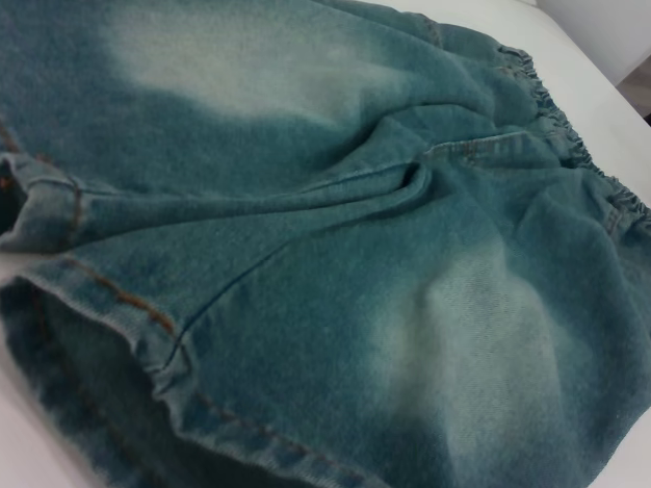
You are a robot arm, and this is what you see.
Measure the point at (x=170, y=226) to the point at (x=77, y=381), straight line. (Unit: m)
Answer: Best guess: 0.055 m.
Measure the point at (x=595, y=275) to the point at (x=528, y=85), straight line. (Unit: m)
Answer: Best guess: 0.212 m.
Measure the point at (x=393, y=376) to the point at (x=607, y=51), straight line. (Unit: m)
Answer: Best guess: 0.800 m.
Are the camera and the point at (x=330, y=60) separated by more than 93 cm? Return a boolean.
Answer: false
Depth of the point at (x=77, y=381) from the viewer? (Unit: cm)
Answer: The depth is 18.6 cm.
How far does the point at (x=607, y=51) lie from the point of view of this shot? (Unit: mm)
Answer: I'd say 895 mm.
